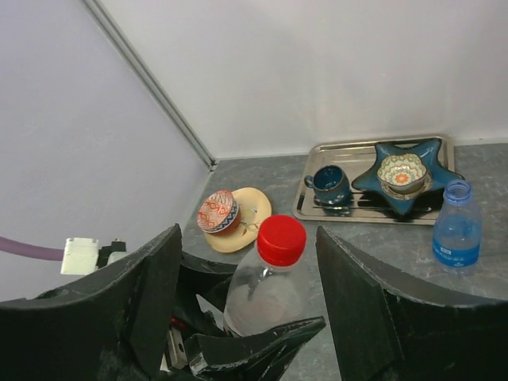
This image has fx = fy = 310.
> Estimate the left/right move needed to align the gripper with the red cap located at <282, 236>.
Right: 2 cm.
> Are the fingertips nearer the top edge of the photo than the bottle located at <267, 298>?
Yep.
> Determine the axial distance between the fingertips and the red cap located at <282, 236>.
2 cm.
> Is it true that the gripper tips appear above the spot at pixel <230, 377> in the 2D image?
Yep.
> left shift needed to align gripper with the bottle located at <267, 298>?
Nope.
